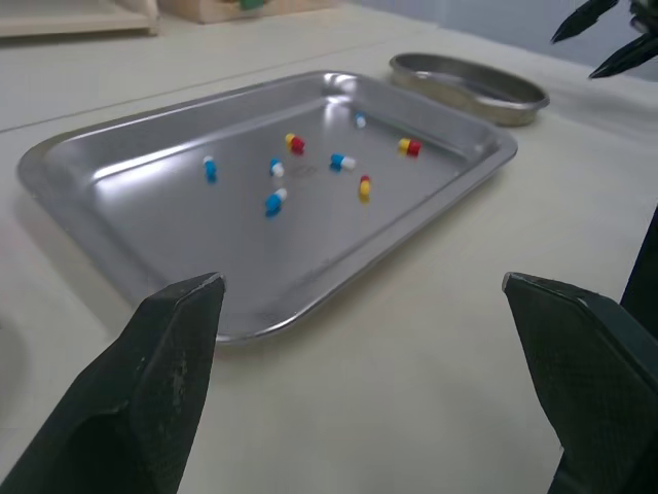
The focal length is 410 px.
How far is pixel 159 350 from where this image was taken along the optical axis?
2.53 inches

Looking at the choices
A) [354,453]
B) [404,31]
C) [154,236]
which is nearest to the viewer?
[354,453]

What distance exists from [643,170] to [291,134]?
305 millimetres

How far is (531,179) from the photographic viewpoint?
12.42 inches

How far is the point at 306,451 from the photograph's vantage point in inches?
5.58

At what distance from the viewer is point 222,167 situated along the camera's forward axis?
0.943 ft

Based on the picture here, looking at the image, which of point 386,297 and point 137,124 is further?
point 137,124

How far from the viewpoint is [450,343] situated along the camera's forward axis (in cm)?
18.6

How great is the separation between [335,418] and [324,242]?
104 millimetres

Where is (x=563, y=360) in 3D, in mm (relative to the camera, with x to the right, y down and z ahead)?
(44, 22, 77)

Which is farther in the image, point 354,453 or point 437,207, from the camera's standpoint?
point 437,207

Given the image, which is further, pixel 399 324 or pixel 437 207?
pixel 437 207

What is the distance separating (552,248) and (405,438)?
163mm

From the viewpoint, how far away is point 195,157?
29.4 cm

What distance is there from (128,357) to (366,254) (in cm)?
14.4

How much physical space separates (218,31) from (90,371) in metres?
0.608

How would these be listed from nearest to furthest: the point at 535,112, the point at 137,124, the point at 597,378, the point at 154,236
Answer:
the point at 597,378, the point at 154,236, the point at 137,124, the point at 535,112

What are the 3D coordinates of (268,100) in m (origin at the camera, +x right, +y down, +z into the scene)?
(-0.057, -0.130, 0.363)

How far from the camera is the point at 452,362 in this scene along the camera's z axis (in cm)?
17.8

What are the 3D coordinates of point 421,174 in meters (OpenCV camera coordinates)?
(0.067, -0.054, 0.307)

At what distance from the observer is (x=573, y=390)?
74 mm

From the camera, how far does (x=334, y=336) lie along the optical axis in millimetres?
180
